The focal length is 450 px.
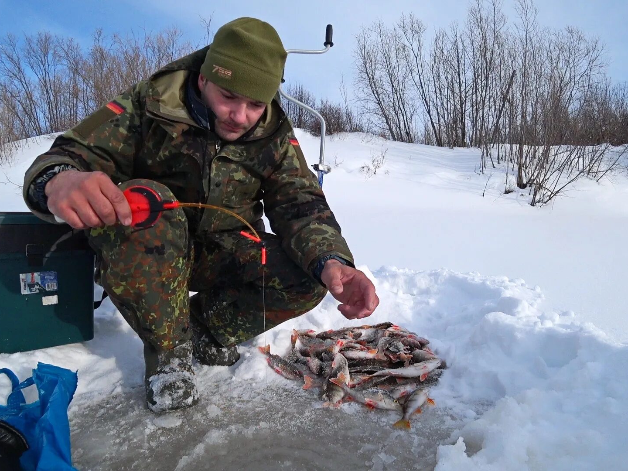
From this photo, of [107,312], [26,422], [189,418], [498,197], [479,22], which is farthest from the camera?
[479,22]

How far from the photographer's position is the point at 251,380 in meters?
1.89

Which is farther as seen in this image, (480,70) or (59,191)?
(480,70)

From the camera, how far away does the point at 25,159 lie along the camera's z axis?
39.9ft

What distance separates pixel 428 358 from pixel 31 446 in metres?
1.51

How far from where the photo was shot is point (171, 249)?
1608 mm

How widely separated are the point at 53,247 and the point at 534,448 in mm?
1858

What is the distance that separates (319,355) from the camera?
2066 millimetres

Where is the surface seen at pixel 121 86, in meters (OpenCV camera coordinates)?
(-5.16, -4.00, 11.98)

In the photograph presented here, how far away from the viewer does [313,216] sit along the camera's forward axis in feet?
6.08

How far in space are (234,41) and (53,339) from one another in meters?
1.46

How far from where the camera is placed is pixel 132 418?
5.16 ft

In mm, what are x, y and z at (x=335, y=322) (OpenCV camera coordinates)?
(123, 497, 2547)

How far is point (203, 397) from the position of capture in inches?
68.1

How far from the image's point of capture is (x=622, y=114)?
1214 cm

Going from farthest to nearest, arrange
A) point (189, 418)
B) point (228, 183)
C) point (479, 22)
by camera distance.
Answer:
point (479, 22), point (228, 183), point (189, 418)

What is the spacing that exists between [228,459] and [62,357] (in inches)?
39.3

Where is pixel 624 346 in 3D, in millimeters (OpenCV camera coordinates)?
(1172, 419, 1682)

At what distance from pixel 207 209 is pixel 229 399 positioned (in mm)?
757

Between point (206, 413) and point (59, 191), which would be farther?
point (206, 413)

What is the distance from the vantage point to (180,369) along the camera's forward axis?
1.67 metres

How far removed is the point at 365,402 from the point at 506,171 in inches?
338

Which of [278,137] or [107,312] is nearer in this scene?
[278,137]
